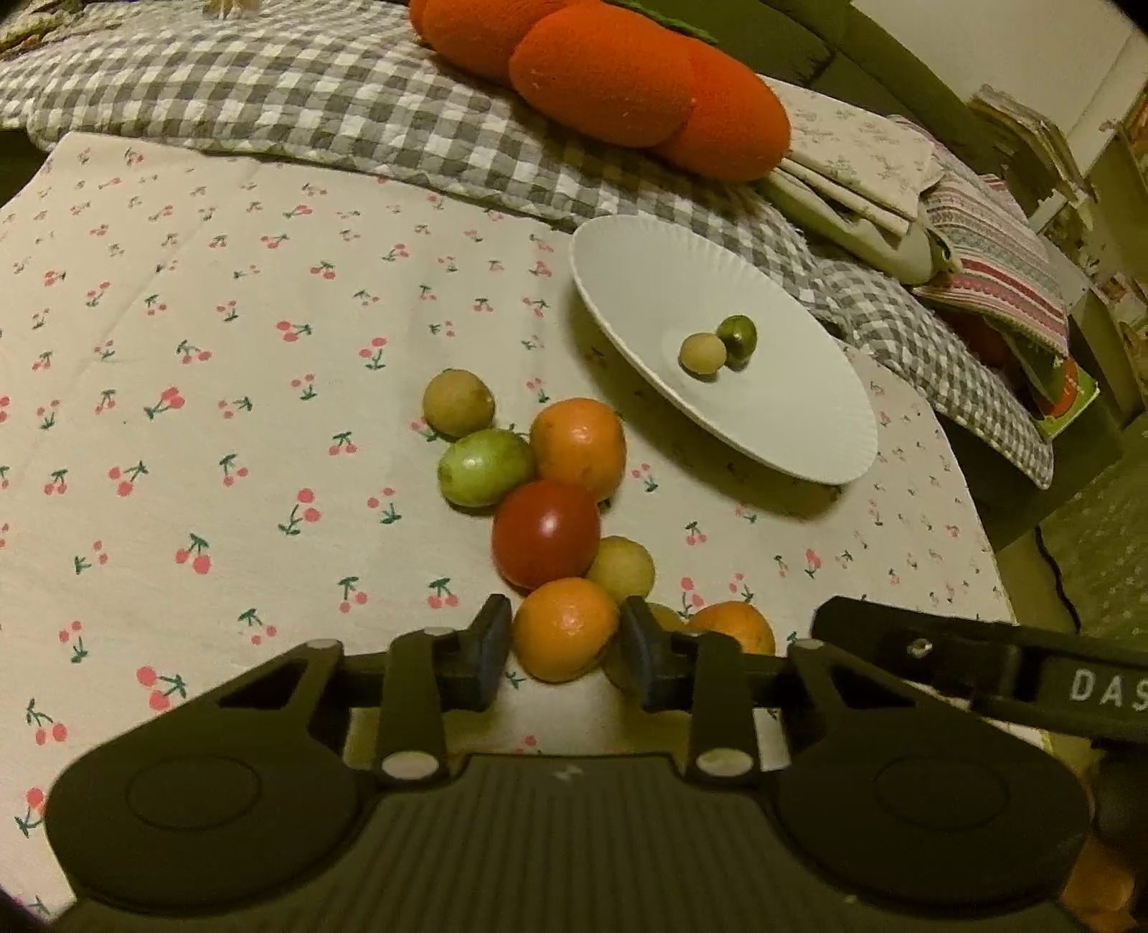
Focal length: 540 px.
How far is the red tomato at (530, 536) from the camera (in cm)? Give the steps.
Actual span ≈ 3.7 cm
Edge pixels: (492, 548), (599, 516)
Apparent span = √((599 - 492)² + (548 - 516)²) = 112 px
Depth = focal length · actual span / apparent span = 540 · 3.7 / 112 = 17.8 cm
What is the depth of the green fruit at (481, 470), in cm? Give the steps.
Actual span ≈ 3.5 cm
Edge pixels: (440, 491), (529, 446)
Apparent span = √((529 - 440)² + (491 - 446)²) = 100 px
Depth = focal length · actual span / apparent span = 540 · 3.5 / 100 = 18.9 cm
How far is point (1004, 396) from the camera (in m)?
0.552
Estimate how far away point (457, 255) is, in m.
0.278
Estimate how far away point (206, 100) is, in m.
0.229
